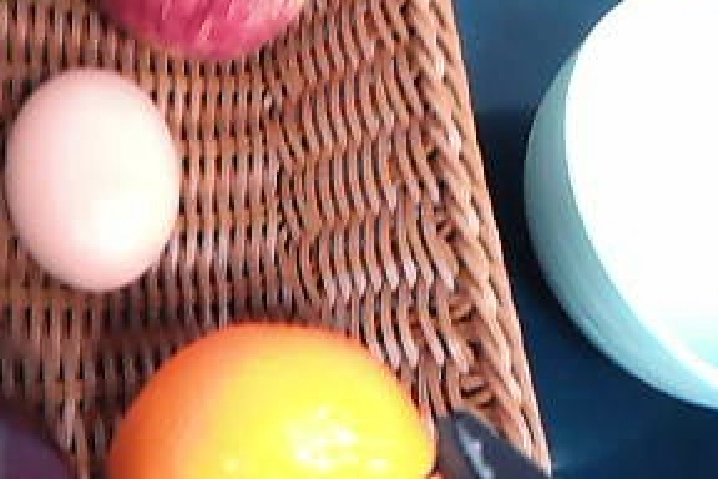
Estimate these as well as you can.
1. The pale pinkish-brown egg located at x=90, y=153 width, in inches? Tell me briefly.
Just about 1.7 inches.
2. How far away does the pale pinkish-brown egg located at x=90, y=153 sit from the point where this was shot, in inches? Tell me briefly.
10.9 inches from the camera.
